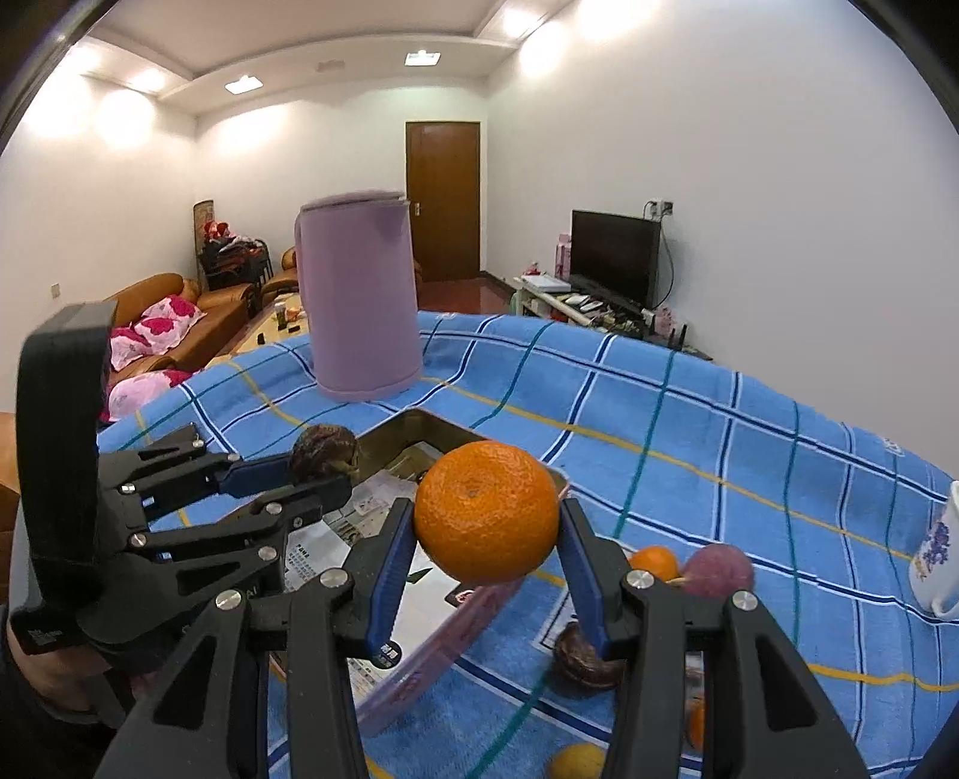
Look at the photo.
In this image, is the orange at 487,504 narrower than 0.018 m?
No
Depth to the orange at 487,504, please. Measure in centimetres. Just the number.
10.0
